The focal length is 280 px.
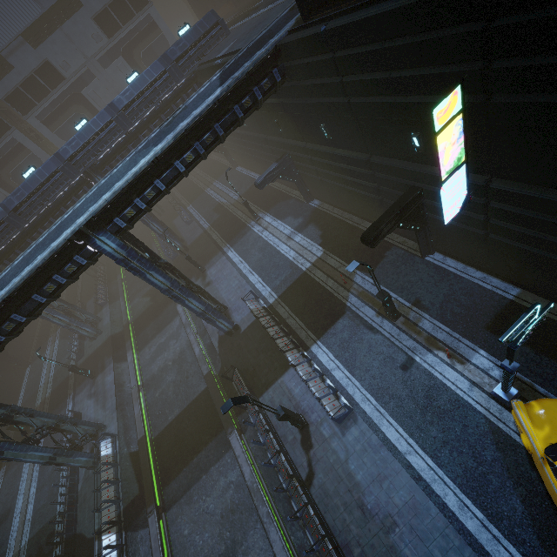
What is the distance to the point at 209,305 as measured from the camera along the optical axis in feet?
61.0

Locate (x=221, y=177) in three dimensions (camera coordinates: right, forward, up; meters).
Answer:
(-8.09, 39.50, 14.38)

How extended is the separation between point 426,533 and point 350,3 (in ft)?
63.6

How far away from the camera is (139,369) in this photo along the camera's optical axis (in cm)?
2595

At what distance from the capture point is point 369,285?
56.7ft

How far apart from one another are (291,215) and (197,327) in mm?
13407

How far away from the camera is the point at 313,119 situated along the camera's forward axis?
16125mm

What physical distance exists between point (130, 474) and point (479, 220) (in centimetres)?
2570

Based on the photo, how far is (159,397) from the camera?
74.8 feet

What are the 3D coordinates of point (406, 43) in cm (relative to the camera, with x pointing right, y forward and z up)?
(397, 862, 726)

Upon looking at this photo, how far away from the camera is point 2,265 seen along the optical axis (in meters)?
24.3

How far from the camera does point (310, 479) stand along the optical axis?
13.1 metres

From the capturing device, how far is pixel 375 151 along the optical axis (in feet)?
46.0

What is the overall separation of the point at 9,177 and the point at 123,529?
47.9 metres

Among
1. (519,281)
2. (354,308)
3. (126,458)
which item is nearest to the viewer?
(519,281)

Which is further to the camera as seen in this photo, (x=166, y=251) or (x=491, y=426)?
(x=166, y=251)

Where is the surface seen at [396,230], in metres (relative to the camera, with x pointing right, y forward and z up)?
(7.78, 18.38, 3.19)

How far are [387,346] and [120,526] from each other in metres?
19.0

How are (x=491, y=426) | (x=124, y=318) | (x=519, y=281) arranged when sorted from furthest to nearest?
(x=124, y=318)
(x=519, y=281)
(x=491, y=426)

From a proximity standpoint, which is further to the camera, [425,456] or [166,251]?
[166,251]

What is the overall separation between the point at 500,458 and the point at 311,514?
25.1 ft

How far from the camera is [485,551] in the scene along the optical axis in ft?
30.6

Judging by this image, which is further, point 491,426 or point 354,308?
point 354,308
